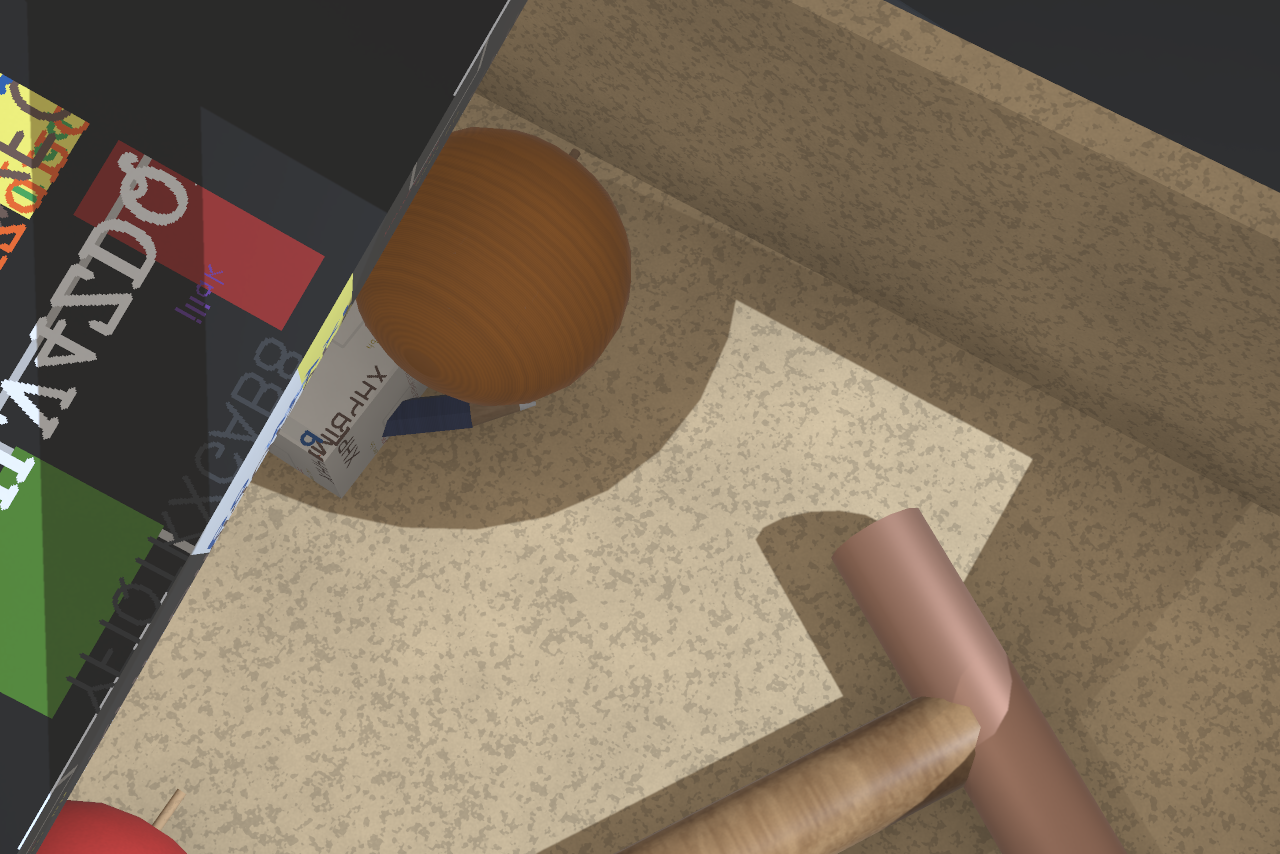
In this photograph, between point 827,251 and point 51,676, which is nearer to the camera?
point 51,676

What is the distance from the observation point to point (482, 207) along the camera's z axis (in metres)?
0.408

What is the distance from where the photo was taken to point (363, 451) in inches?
18.66

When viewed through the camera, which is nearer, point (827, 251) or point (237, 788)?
point (237, 788)

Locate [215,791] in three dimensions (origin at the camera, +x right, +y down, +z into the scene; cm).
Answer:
(-11.0, 9.4, 44.9)

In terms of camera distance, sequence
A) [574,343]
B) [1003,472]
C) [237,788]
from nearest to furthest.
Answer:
1. [574,343]
2. [237,788]
3. [1003,472]

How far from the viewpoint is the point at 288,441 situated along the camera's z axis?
1.501ft

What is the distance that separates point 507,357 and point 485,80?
0.440ft

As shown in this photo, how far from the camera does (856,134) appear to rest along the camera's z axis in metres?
0.432

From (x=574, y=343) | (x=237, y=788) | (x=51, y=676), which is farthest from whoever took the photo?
(x=237, y=788)

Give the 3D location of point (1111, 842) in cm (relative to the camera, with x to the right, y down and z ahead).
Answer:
(11.4, 10.0, 42.0)

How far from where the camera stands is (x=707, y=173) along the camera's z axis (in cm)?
49.1

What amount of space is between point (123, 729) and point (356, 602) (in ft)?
0.224

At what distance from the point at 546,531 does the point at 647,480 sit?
0.031 m

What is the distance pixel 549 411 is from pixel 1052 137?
16.6 cm

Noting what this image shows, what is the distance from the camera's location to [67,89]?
33.2 cm

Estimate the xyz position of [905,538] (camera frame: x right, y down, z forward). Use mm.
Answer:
(68, 29, 446)

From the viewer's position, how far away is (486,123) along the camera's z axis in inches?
20.66

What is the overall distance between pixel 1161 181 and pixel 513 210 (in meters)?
0.147

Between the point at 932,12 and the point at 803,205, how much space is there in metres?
1.195

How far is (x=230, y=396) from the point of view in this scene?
334 millimetres

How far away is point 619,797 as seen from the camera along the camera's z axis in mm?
448
